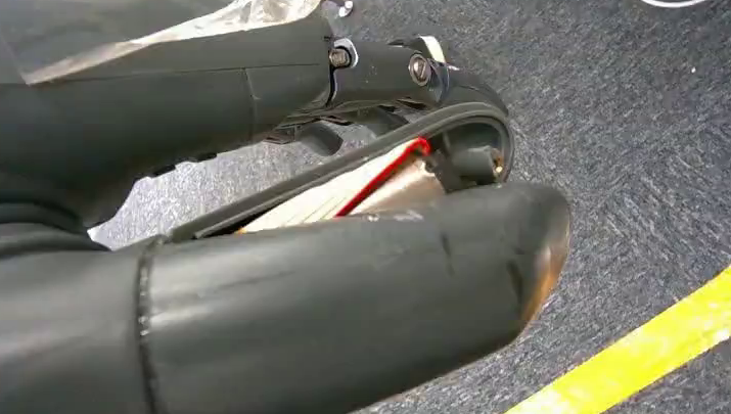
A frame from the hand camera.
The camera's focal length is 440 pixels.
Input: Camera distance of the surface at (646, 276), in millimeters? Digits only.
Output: 507
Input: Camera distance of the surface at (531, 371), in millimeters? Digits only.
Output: 542
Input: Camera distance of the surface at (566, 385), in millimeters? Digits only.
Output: 510
